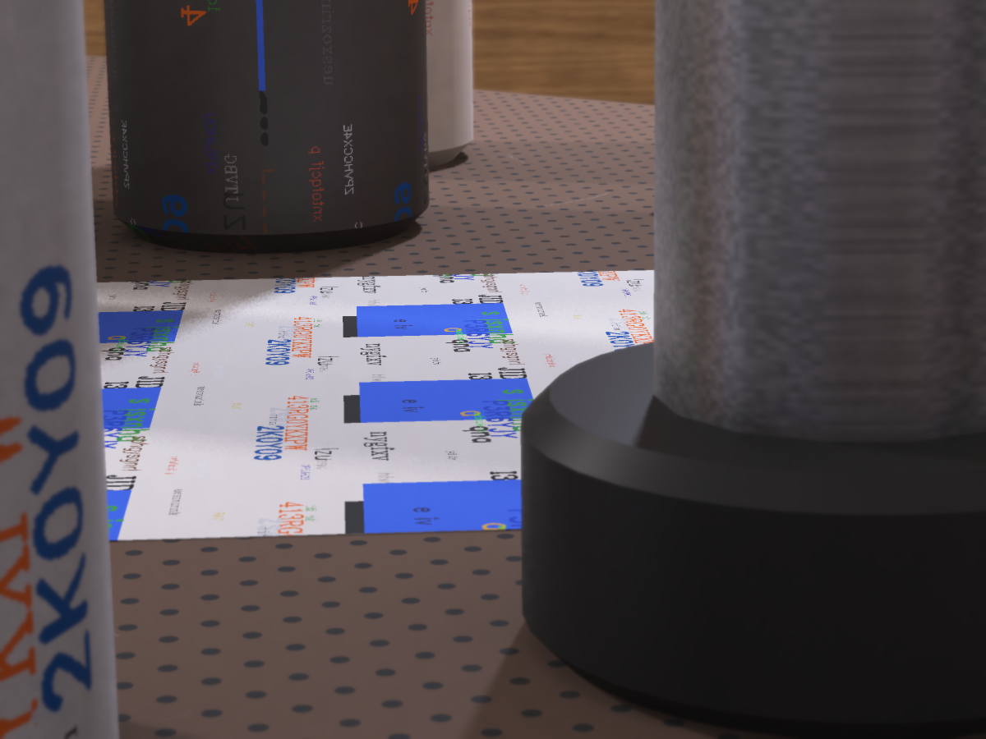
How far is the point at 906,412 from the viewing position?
317 mm

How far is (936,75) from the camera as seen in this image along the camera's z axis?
30.7 centimetres

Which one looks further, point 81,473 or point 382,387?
point 382,387

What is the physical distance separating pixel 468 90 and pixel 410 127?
0.134 metres

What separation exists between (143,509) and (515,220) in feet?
0.919

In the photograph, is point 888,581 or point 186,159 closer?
point 888,581

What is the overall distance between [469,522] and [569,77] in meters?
2.622

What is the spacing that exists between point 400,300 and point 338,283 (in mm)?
25

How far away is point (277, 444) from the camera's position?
1.481ft

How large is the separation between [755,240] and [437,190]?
1.362 feet

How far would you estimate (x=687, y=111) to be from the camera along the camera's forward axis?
321 mm

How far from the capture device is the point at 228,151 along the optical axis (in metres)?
0.622

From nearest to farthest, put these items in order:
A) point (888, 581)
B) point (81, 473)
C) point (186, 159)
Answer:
point (81, 473) → point (888, 581) → point (186, 159)

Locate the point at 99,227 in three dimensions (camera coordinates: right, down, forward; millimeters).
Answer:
(-107, -39, 673)

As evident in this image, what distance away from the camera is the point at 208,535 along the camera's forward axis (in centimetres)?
39.8

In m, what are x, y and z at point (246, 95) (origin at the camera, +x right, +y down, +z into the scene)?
(-0.062, -0.069, 0.618)

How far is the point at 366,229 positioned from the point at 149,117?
62 millimetres

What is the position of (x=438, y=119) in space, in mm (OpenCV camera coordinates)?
(-17, -77, 761)

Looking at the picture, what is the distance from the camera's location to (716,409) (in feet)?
1.068

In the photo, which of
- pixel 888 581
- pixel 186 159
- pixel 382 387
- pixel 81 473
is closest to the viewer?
pixel 81 473

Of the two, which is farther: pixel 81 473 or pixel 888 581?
pixel 888 581

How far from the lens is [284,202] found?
24.60 inches

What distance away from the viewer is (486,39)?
297.2 cm
